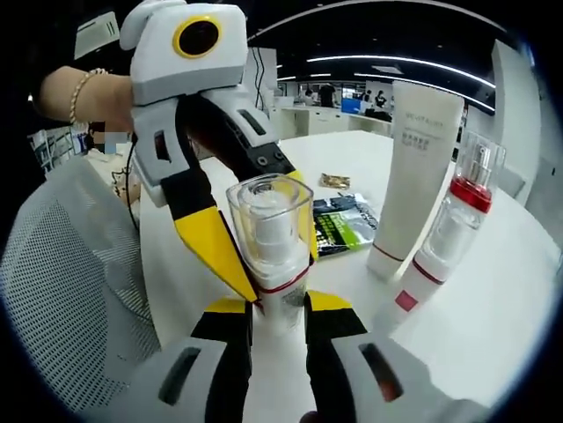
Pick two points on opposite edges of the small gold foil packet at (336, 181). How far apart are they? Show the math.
Physical size ≈ 6.2 cm
Edges: (320, 179), (349, 184)
Apparent size = √((349 − 320)² + (184 − 179)²) = 29 px
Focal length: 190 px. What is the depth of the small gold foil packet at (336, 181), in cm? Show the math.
Depth = focal length × physical size / apparent size = 190 × 6.2 / 29 = 40.6 cm
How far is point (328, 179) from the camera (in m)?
0.383
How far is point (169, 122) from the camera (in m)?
0.086
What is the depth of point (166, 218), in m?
0.285
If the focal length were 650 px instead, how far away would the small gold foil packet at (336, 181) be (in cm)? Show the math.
Depth = focal length × physical size / apparent size = 650 × 6.2 / 29 = 139.0 cm
